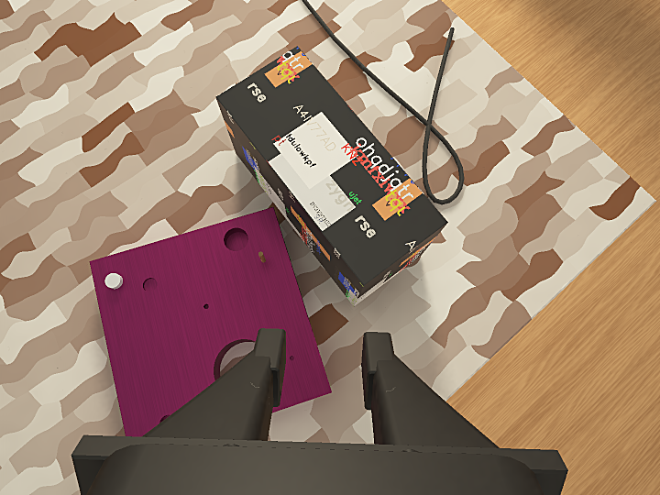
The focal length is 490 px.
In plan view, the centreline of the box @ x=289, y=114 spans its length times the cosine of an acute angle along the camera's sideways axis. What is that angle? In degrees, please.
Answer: 53°
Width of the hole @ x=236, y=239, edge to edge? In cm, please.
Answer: 2 cm
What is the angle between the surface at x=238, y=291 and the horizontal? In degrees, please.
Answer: 0°
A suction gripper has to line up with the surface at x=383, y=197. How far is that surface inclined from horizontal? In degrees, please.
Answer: 0°
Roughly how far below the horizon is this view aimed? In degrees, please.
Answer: 75°
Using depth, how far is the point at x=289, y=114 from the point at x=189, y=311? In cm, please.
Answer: 20 cm
